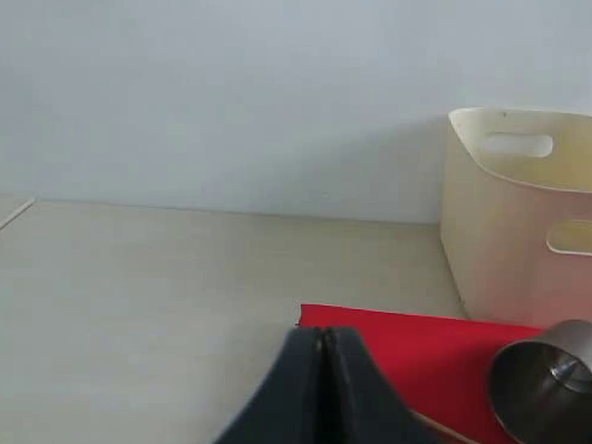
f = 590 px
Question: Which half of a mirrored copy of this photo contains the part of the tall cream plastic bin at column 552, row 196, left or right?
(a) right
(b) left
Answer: b

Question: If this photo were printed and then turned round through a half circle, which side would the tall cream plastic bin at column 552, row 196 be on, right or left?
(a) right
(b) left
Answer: b

